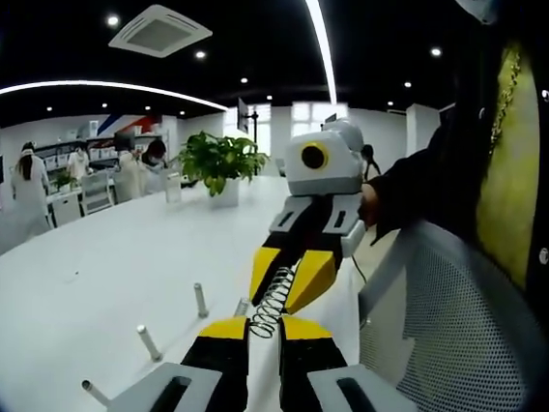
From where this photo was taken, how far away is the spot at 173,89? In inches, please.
157.5 inches
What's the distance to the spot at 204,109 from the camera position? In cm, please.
598.1 centimetres
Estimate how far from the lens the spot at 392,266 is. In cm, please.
28.0 centimetres
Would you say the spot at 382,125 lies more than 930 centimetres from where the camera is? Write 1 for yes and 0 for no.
0
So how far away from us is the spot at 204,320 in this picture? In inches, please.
9.9 inches
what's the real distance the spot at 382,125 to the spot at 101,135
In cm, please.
732.7 centimetres
